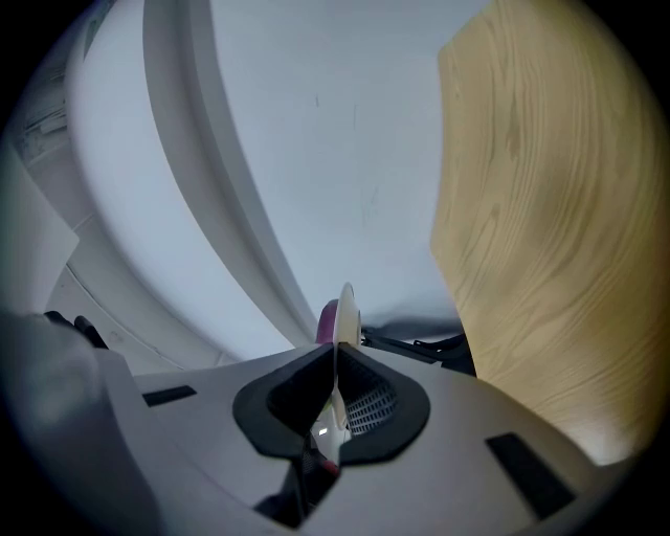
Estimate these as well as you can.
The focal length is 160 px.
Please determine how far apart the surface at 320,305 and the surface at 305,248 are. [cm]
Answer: approximately 41.1cm
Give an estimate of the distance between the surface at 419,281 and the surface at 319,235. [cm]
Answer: approximately 49.5cm
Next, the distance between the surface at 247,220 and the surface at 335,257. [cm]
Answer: approximately 40.5cm
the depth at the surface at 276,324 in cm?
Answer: approximately 87.6cm
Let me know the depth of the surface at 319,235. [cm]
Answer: approximately 60.3cm
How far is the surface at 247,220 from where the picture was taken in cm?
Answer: approximately 60.0cm
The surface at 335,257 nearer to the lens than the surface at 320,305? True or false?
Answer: true
